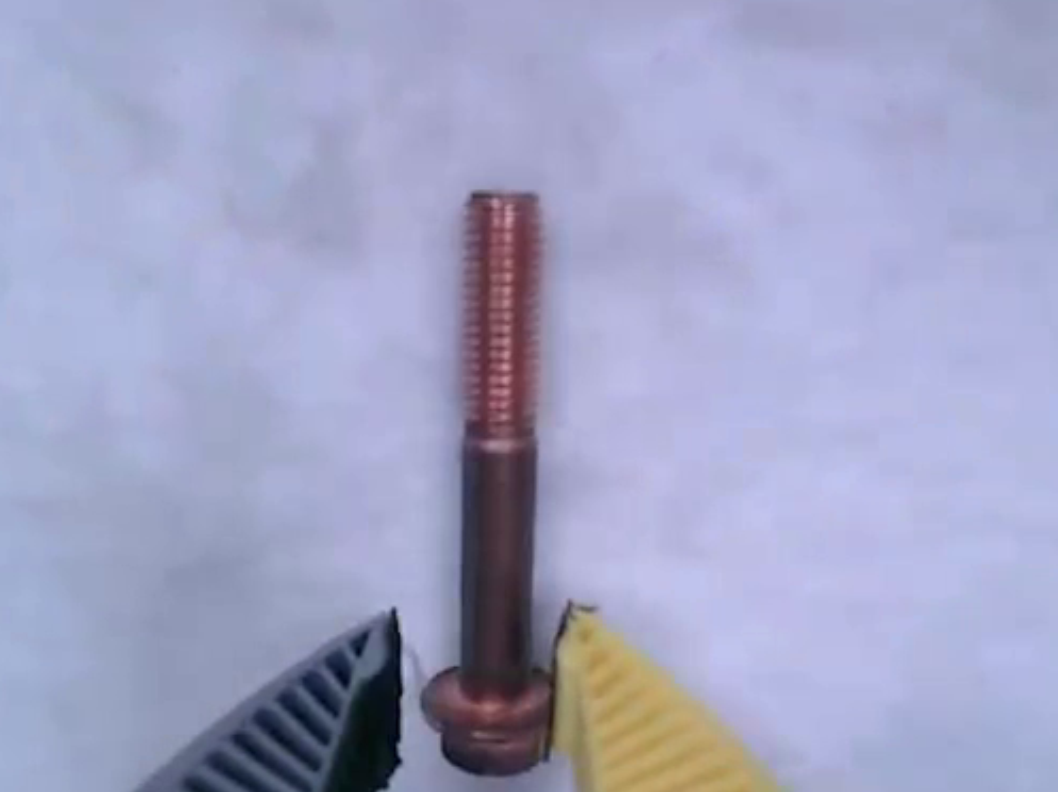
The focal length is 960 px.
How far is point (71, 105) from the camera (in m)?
0.122
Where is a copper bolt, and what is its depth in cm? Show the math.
Position in the image: (486, 703)
Opposite edges: (486, 192), (486, 773)
Size in the image = 773 − 192 = 581 px
True size ≈ 7.3 cm
Distance from the camera = focal length × true size / size in the image = 960 × 7.3 / 581 = 12.1 cm
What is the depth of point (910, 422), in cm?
12.1
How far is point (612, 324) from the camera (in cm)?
12.2
